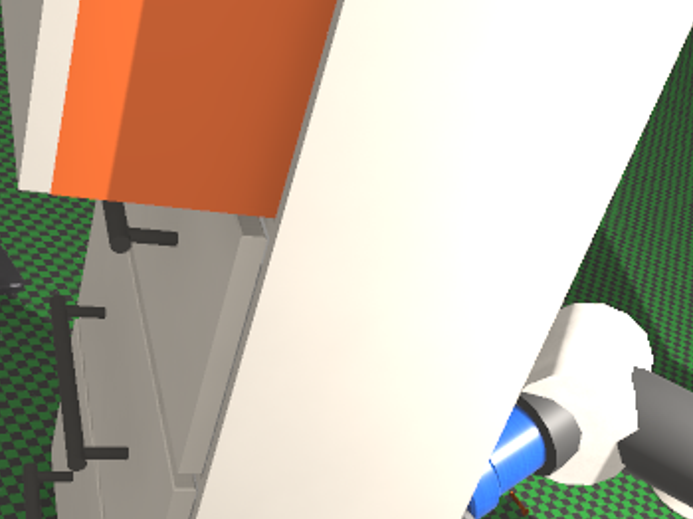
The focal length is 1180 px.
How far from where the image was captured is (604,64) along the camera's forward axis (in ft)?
1.67

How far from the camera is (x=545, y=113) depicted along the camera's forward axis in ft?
1.70

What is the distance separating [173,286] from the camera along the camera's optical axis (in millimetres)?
652

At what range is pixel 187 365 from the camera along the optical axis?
610 millimetres

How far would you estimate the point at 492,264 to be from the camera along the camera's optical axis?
0.56m

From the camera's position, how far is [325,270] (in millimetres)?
541

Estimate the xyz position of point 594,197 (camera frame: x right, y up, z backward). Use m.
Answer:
(0.118, 0.030, -0.553)

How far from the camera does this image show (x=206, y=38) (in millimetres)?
477

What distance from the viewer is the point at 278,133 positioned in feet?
1.67

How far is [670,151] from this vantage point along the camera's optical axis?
2018mm
